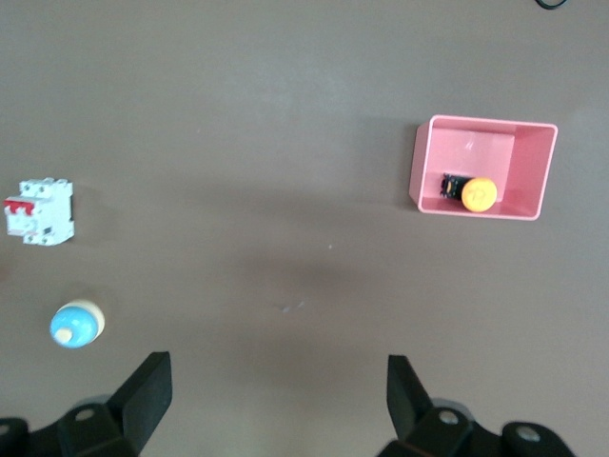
### Depth reading at the surface at column 484, row 256?
20.0 in

### What distance separates the yellow button at column 478, row 195 from the camera?
16.0 in

### Estimate how far the pink bin at column 423, row 171 lies from the surface at column 290, row 269 in the physical scene.
8.6 in

### What distance is there between the yellow button at column 478, row 195 and the surface at column 484, row 256?
5.4 in

